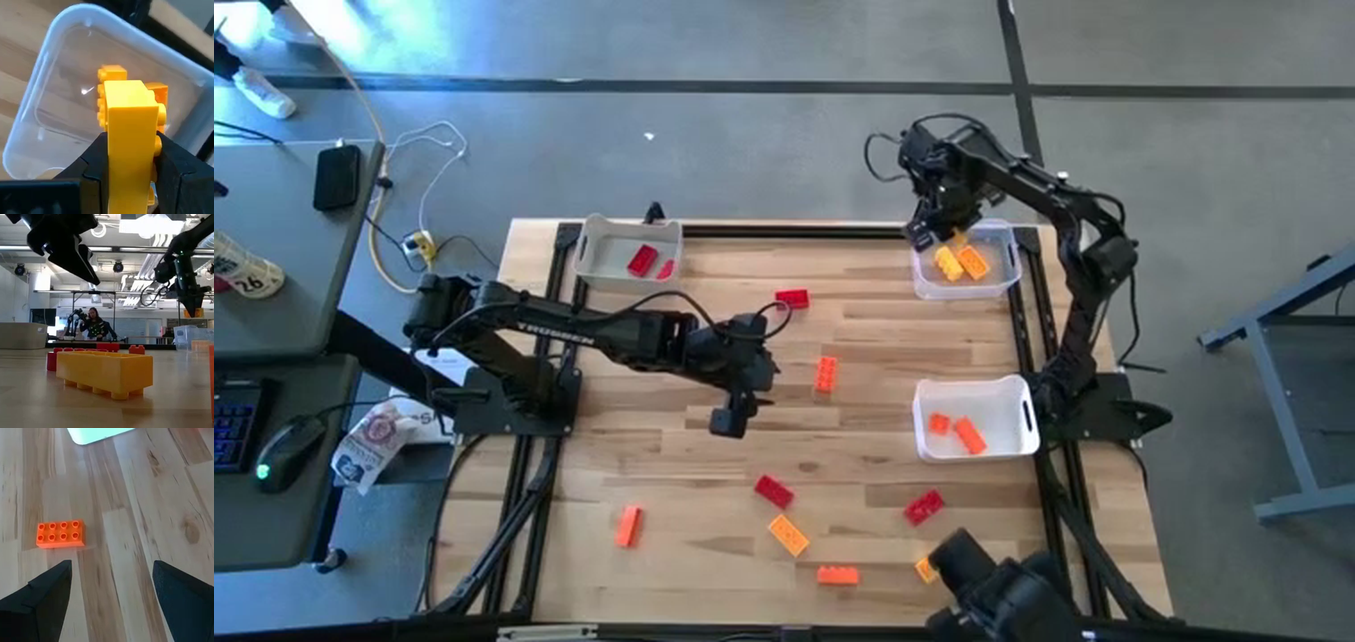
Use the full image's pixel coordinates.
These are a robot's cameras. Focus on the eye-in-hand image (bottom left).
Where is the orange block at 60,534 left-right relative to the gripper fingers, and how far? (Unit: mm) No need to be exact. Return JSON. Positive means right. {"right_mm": -61}
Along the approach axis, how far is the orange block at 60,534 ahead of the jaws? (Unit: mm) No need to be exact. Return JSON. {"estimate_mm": 146}
